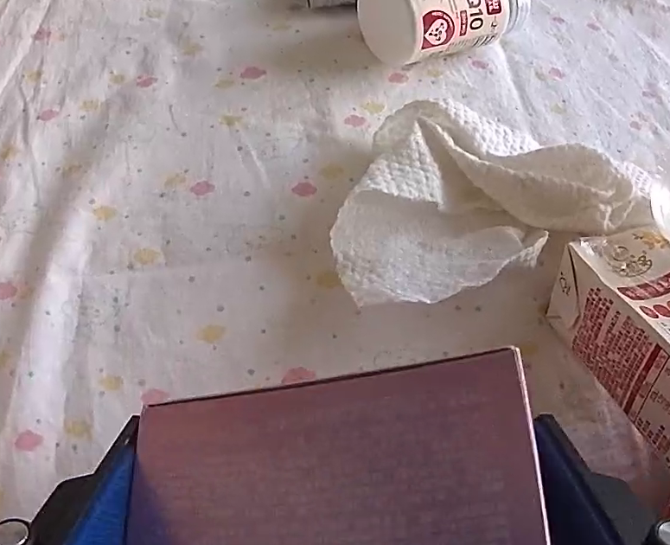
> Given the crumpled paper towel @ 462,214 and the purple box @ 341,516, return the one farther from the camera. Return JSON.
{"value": "crumpled paper towel"}
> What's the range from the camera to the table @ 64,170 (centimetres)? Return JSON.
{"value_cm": 20.2}
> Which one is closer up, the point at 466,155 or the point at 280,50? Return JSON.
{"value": "point at 466,155"}
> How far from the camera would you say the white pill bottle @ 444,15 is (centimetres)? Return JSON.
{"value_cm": 21.9}
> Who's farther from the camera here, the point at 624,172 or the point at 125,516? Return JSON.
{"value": "point at 624,172"}
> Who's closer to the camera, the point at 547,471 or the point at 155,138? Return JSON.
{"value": "point at 547,471"}
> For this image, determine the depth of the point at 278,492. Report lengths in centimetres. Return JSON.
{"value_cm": 9.1}
